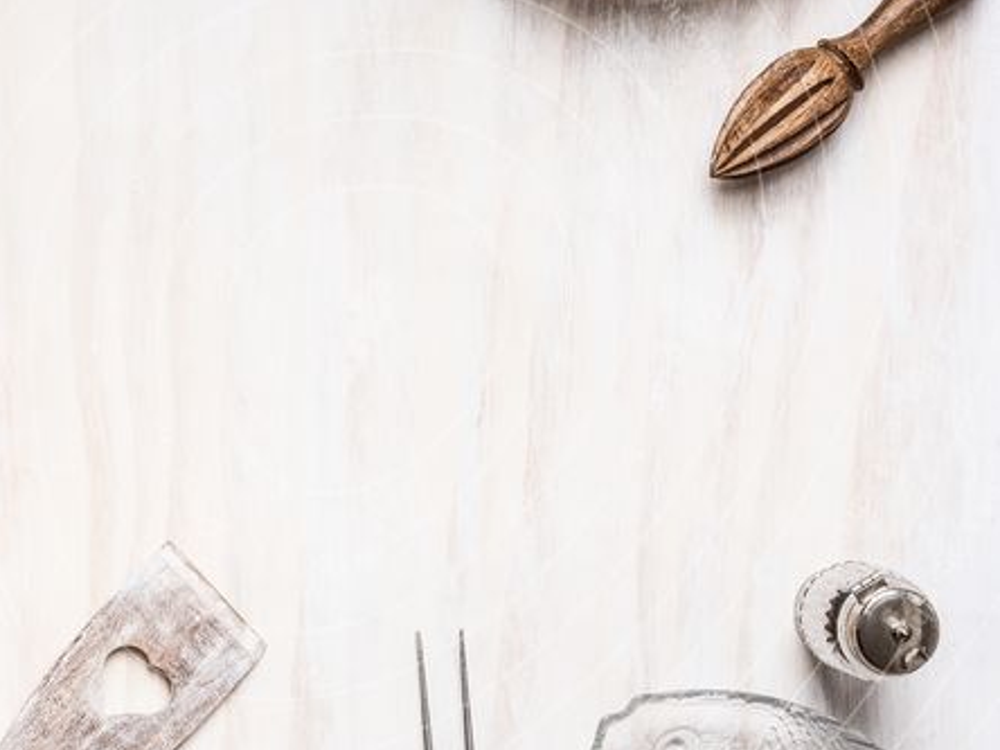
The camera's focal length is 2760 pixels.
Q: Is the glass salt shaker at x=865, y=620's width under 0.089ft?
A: No
